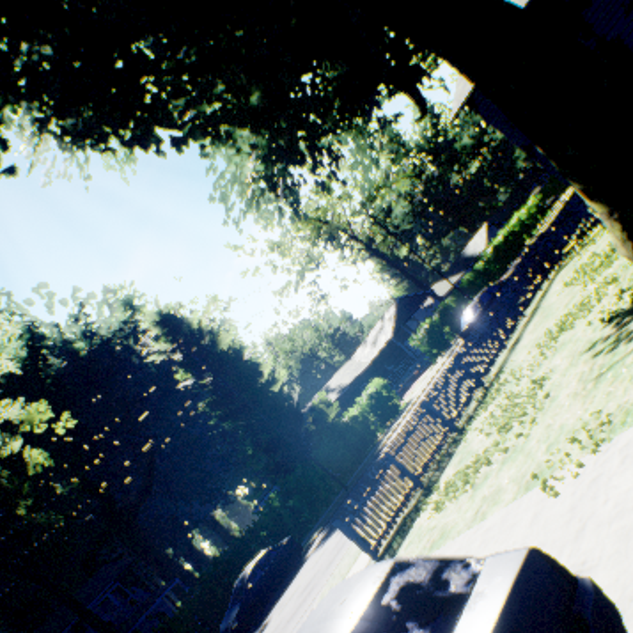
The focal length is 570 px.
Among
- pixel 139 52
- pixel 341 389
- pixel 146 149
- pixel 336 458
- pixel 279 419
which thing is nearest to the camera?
pixel 146 149

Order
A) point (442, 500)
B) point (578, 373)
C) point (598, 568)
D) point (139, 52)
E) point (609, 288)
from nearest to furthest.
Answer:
1. point (598, 568)
2. point (578, 373)
3. point (442, 500)
4. point (609, 288)
5. point (139, 52)

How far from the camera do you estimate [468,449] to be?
12646 millimetres

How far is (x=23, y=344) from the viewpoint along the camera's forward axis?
50.4 m

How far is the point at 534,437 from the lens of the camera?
9.26 metres

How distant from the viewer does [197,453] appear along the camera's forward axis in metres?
64.1

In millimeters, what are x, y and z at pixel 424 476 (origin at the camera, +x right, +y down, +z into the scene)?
(2773, 4129, 14091)

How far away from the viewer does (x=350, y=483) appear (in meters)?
30.4

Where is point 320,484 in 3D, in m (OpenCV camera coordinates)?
(0.22, 9.87, 31.86)

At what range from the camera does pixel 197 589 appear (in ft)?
81.5

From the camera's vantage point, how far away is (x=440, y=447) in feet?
49.2

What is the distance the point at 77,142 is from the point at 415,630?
66.4 ft

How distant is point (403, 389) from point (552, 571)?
191 ft

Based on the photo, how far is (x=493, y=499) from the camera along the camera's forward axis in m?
8.60

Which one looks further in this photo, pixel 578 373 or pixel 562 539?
pixel 578 373

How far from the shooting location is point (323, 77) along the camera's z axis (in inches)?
839

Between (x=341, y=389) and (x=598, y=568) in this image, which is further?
(x=341, y=389)

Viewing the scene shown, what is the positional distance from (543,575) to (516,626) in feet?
1.43

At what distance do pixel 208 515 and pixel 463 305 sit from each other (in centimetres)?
3898

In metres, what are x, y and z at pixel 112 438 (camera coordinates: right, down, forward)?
(-18.45, 11.29, 50.34)

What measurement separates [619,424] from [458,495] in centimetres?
419

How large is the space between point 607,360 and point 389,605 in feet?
22.5

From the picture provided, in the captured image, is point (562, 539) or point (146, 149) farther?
point (146, 149)
